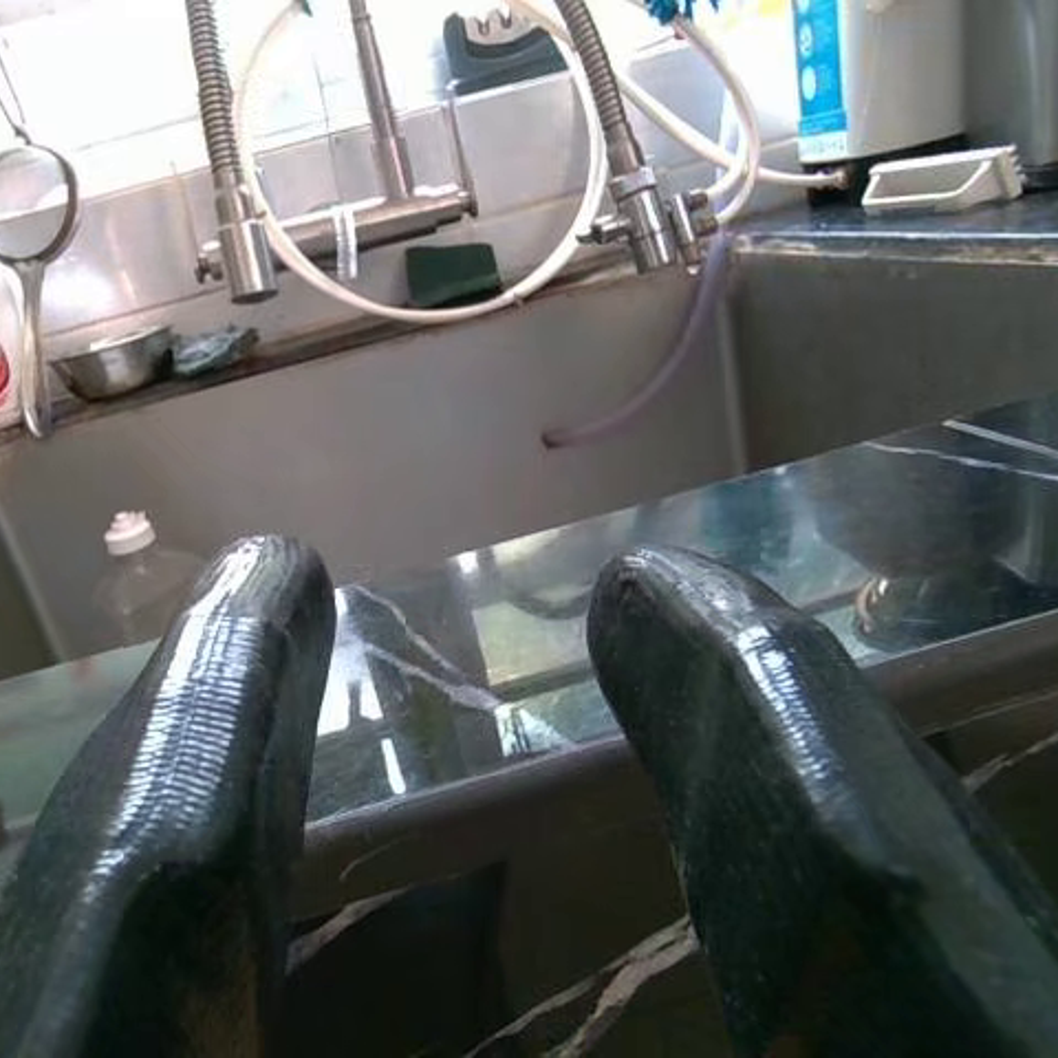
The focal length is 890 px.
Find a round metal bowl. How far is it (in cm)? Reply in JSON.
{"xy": [120, 364], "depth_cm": 56.8}
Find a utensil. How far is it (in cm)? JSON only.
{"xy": [25, 186], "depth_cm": 57.7}
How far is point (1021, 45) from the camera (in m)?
0.430
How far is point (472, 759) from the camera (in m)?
0.131
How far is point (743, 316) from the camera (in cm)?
56.9
